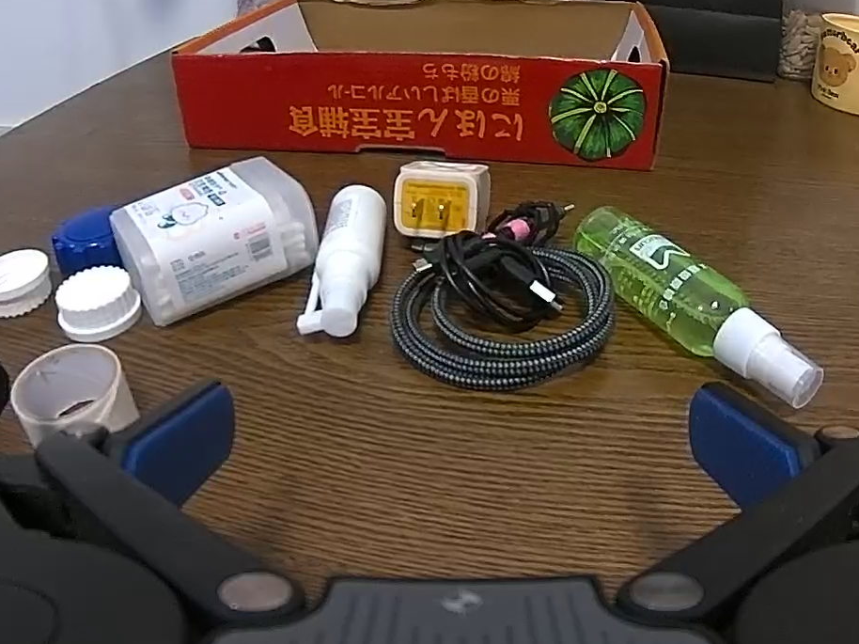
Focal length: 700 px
will need to grip the white spray bottle at (350, 254), how wide is it Answer: About 2.7 cm
How far are the white spray bottle at (350, 254) and the red cardboard box at (511, 80) from each other? Answer: About 17.3 cm
camera to the green spray bottle at (684, 296) distance pls Answer: About 25.9 cm
